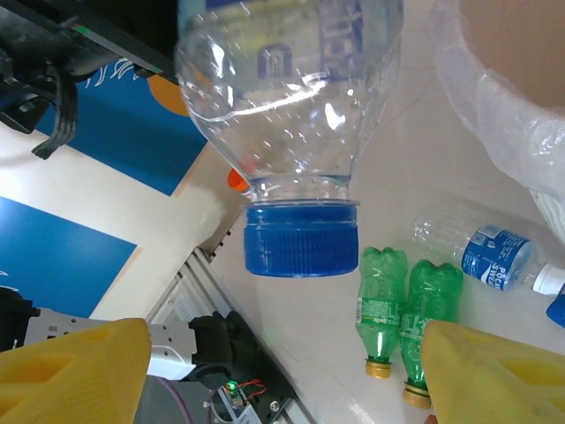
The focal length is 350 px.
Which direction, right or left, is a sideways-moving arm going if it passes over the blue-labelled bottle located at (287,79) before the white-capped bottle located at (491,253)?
Right.
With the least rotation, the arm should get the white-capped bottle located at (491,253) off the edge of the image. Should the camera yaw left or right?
Left.
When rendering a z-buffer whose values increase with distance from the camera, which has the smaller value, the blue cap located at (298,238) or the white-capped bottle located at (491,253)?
The blue cap.
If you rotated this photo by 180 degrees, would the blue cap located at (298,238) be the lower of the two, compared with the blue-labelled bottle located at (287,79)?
No.
